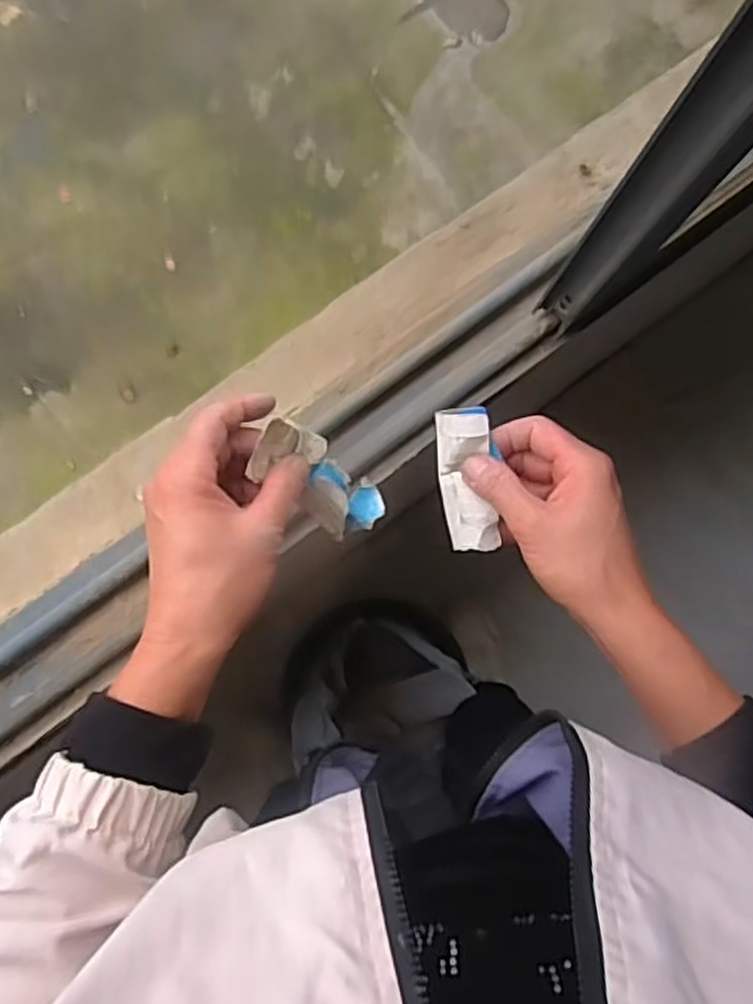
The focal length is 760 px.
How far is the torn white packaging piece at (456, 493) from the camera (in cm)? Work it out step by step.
Opposite edges: (466, 407), (474, 552)
True size: about 8.8 cm
Size in pixels = sqrt((474 - 466)^2 + (552 - 407)^2) = 145 px
Depth = focal length * true size / size in pixels = 760 * 8.8 / 145 = 46.1 cm
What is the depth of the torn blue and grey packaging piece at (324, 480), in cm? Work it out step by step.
Opposite edges: (258, 438), (379, 520)
True size: about 8.8 cm
Size in pixels = sqrt((379 - 258)^2 + (520 - 438)^2) = 146 px
Depth = focal length * true size / size in pixels = 760 * 8.8 / 146 = 45.8 cm
